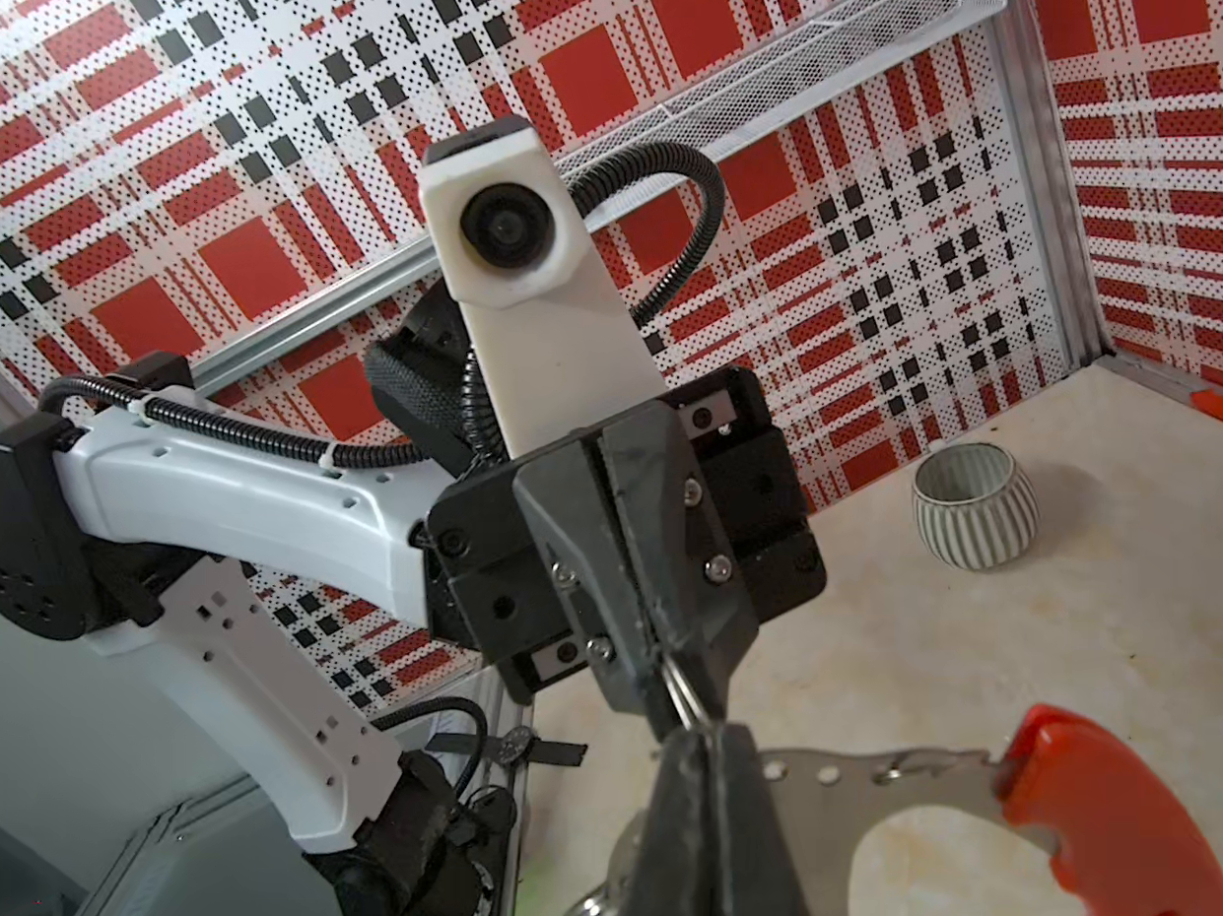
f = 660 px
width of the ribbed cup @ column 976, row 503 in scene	10 centimeters
